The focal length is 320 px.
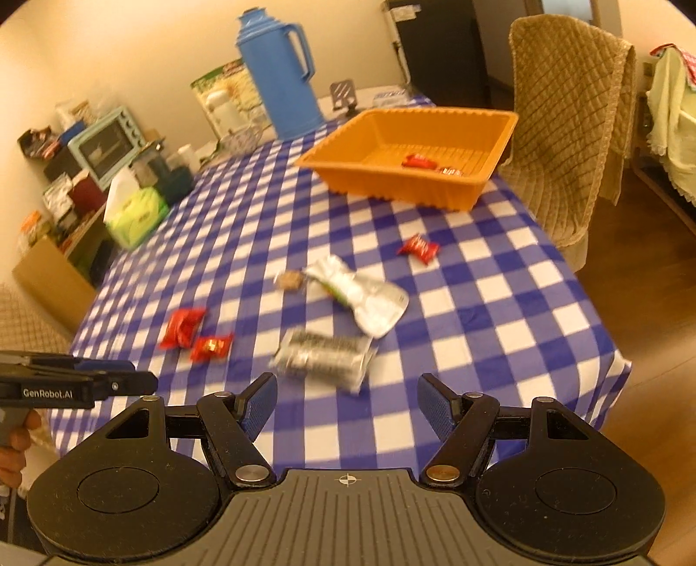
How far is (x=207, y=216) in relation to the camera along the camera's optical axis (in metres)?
0.58

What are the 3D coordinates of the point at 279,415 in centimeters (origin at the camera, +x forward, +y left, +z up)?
(26.5, 5.9, -9.8)

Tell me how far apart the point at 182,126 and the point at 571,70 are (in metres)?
1.62

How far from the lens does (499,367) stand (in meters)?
0.23

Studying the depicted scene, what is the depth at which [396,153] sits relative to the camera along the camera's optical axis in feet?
1.65

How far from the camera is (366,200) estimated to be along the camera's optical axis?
1.414 ft

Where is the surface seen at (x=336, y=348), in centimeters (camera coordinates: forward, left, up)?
(26.7, 0.9, -3.9)

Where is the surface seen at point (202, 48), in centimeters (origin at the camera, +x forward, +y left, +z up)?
(101.5, 64.7, 112.5)

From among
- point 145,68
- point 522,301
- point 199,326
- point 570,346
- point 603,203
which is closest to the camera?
point 570,346

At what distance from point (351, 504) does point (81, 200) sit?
4.624ft

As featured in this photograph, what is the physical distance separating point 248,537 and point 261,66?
0.81m

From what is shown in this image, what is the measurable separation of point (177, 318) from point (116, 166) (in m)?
1.34

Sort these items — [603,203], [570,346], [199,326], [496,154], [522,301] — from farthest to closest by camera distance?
[603,203] → [199,326] → [496,154] → [522,301] → [570,346]

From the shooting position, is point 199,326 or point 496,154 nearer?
point 496,154

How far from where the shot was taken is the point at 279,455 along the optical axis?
9.44 inches

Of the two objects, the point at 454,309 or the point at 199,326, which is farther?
the point at 199,326

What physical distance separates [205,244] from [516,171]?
951 millimetres

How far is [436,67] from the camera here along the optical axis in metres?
0.89

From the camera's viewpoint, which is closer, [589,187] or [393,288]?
[393,288]

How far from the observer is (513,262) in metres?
0.29

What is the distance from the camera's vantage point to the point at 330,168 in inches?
16.29

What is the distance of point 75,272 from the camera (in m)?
0.82

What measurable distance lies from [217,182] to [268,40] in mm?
356
